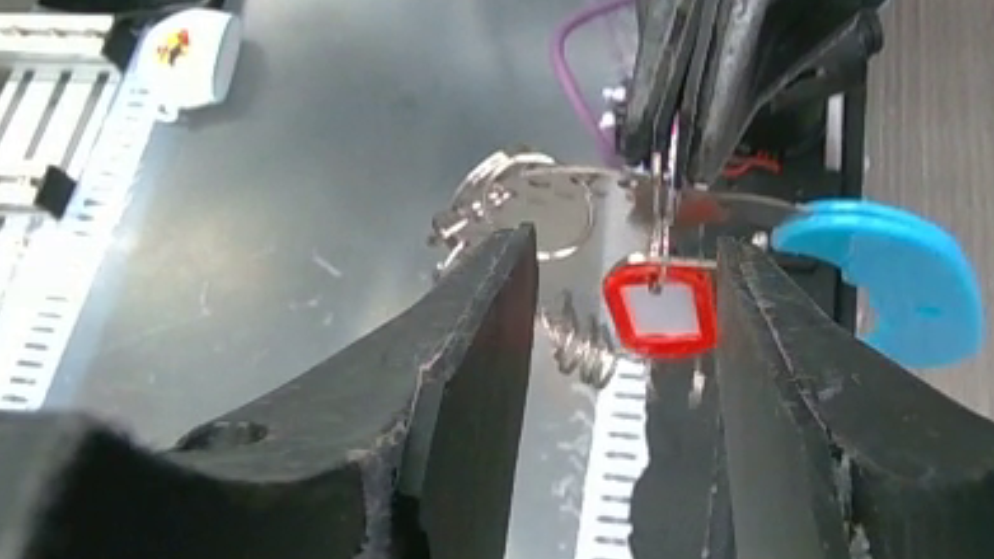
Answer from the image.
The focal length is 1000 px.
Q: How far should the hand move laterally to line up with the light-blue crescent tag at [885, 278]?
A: Approximately 5.6cm right.
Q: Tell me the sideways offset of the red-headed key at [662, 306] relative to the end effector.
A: Roughly 0.7cm right for the red-headed key at [662, 306].
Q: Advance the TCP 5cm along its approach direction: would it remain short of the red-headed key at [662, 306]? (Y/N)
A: N
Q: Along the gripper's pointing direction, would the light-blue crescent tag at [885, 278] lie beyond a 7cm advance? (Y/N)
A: N
